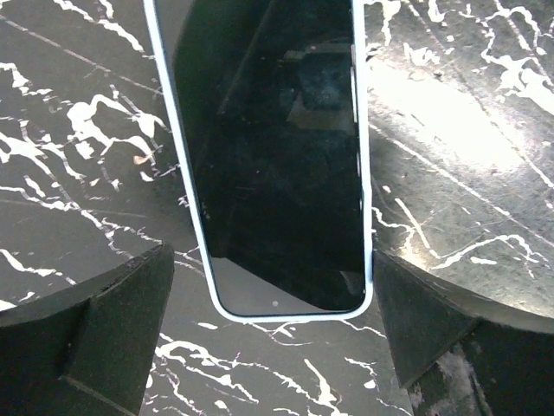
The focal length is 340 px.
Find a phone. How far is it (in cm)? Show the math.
Position in the image: (264, 86)
Endpoints: (179, 162), (367, 155)
Size in the image = √((367 - 179)² + (162 - 155)²) = 188 px
Physical size ≈ 7.8 cm
Depth = focal length × physical size / size in the image = 340 × 7.8 / 188 = 14.1 cm
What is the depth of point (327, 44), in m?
0.12
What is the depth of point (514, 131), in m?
0.13
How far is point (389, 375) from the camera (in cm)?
18.2
